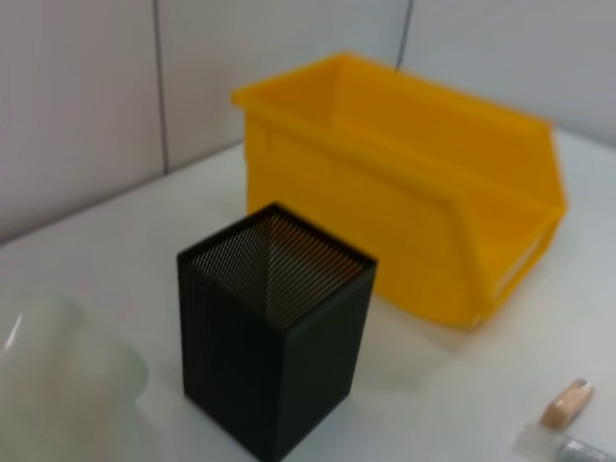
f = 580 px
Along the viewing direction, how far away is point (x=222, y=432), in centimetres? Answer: 33 centimeters
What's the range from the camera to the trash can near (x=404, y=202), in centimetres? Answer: 37 centimeters
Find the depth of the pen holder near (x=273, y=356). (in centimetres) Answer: 26 centimeters
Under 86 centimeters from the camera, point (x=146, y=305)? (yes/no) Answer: yes
